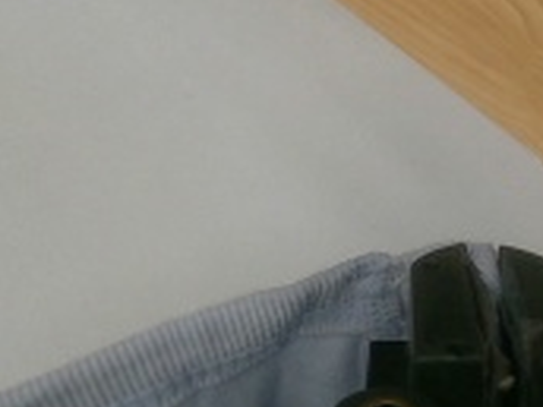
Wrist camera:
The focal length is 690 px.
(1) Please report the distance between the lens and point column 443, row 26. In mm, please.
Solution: Around 321 millimetres.
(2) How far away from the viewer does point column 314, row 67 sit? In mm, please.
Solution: Around 291 millimetres.
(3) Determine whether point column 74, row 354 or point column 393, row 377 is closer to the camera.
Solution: Point column 393, row 377.
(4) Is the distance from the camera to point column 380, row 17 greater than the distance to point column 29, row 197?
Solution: Yes.
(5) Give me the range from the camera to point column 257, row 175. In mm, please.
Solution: Around 264 millimetres.
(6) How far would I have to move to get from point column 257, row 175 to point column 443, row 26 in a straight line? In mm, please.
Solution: Around 126 millimetres.
